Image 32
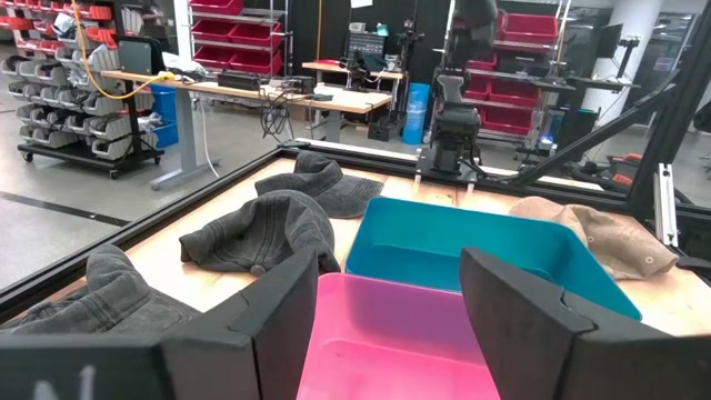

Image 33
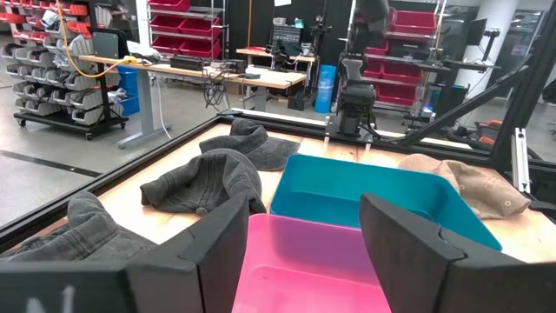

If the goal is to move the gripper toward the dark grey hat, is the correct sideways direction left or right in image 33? Left
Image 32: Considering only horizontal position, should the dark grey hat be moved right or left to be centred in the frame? Right
